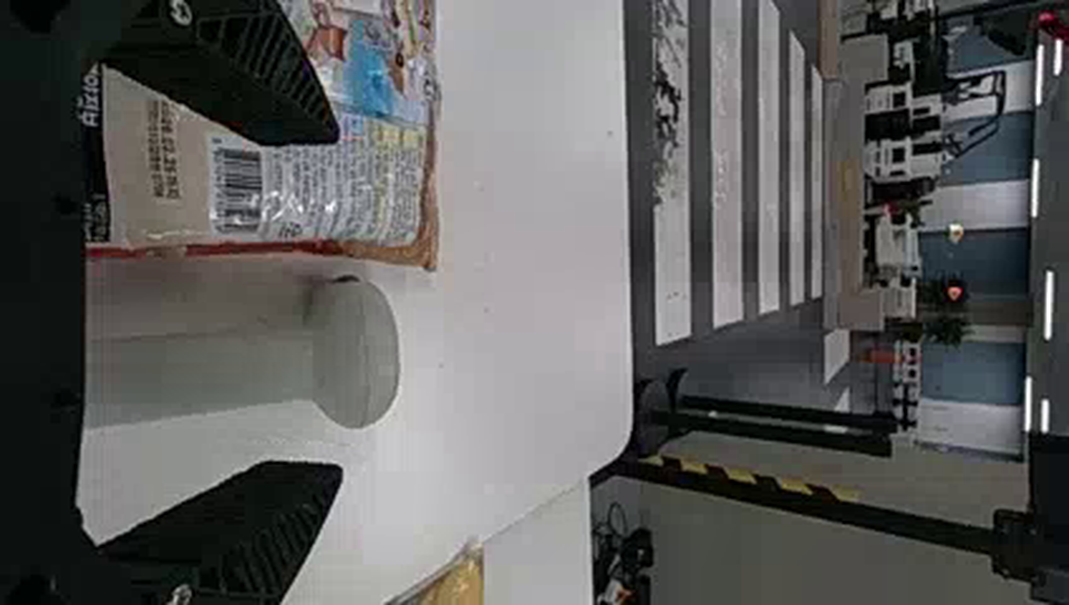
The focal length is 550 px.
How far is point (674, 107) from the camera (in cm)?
252.3
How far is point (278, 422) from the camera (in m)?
0.271
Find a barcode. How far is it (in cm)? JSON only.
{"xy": [235, 162], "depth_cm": 20.5}
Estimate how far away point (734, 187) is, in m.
3.261
